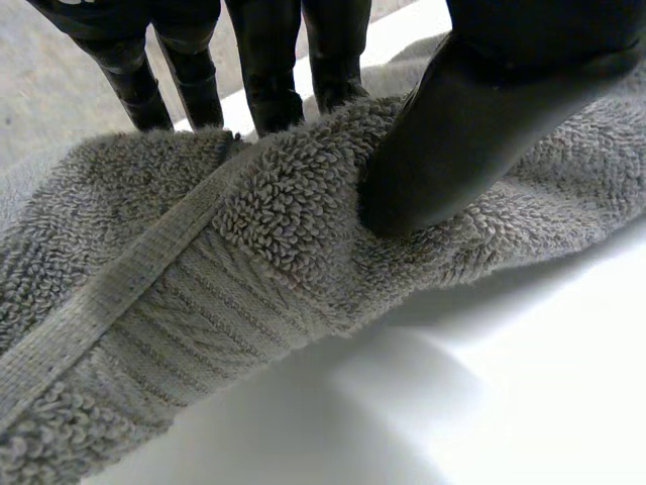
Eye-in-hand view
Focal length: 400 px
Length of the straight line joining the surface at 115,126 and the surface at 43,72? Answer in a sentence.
Taking depth into account, the surface at 115,126 and the surface at 43,72 are 108 millimeters apart.
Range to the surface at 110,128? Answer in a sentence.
Relative to the camera, the surface at 110,128 sits at a depth of 605 millimeters.
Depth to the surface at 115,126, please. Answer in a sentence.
The distance between the lens and the surface at 115,126 is 607 millimeters.
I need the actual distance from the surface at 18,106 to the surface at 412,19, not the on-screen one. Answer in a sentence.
In the real scene, the surface at 18,106 and the surface at 412,19 are separated by 675 millimeters, point to point.
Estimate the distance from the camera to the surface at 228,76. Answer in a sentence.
The surface at 228,76 appears at a camera distance of 689 millimeters.
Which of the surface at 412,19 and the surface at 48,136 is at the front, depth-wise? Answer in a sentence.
Looking at the surface at 412,19 and the surface at 48,136, the camera sits closer to the surface at 48,136.
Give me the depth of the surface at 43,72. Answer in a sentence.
The distance between the lens and the surface at 43,72 is 538 millimeters.
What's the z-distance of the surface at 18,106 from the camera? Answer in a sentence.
The distance between the lens and the surface at 18,106 is 533 millimeters.
